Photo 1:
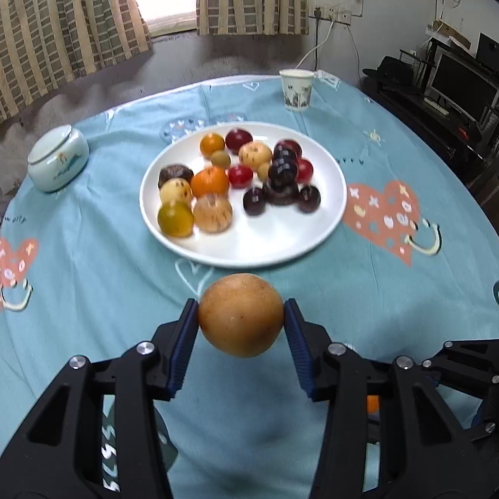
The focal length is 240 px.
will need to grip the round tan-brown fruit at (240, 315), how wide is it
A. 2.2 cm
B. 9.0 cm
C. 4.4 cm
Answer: C
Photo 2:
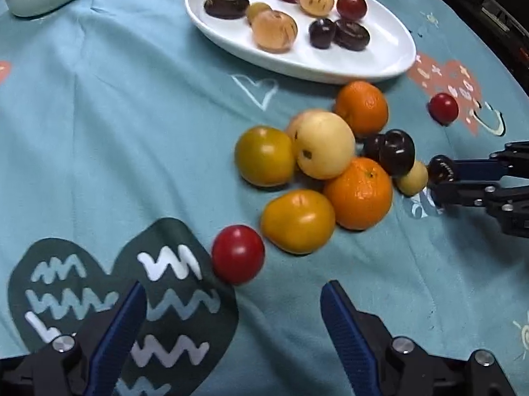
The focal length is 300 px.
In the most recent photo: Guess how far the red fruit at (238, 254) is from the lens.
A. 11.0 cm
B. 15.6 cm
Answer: B
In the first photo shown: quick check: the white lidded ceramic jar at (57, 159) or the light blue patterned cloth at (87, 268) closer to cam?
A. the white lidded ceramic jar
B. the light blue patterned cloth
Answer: B
